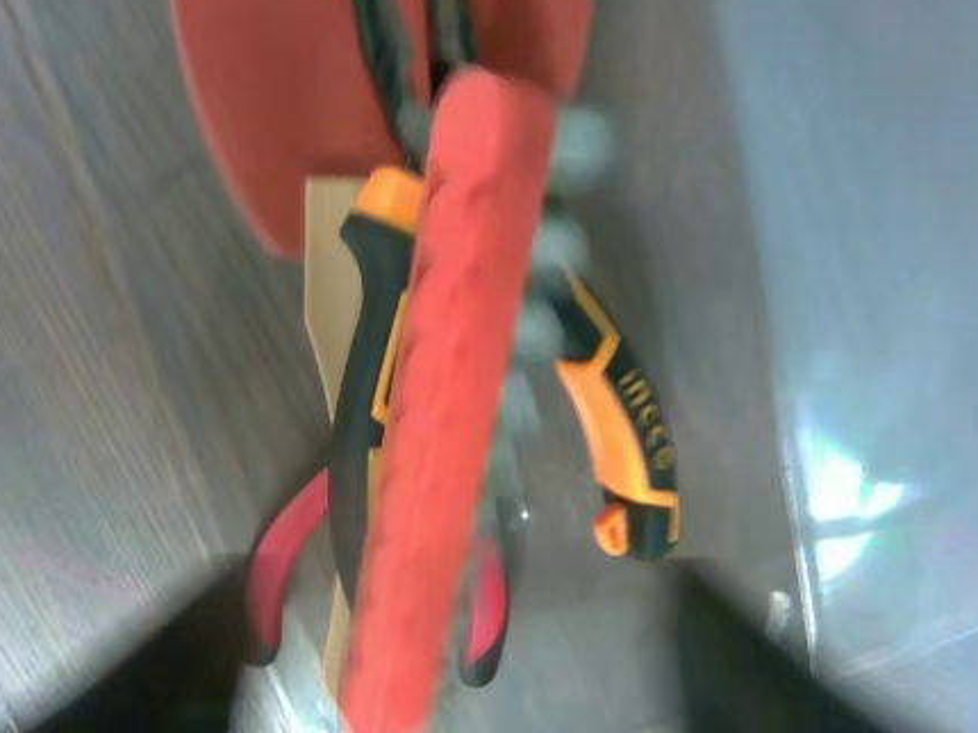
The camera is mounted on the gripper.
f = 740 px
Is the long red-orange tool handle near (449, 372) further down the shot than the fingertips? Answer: no
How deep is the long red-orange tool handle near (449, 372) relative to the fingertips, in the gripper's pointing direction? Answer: approximately 4.8 cm
